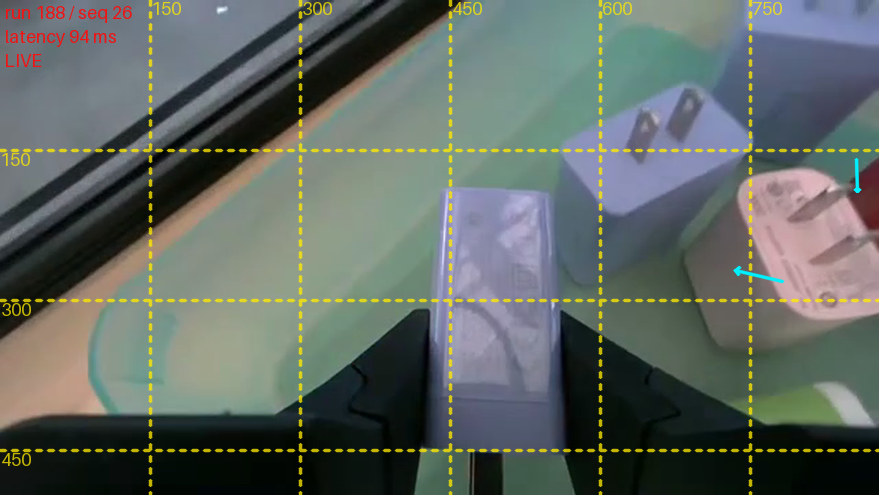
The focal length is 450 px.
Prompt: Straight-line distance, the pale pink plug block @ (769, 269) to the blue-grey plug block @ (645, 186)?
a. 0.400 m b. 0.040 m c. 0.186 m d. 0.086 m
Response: b.

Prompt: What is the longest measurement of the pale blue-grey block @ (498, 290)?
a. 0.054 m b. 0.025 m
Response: a.

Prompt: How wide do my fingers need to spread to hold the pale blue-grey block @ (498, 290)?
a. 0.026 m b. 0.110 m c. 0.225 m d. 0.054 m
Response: a.

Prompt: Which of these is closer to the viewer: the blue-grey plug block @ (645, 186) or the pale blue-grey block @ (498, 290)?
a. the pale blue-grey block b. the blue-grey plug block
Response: a.

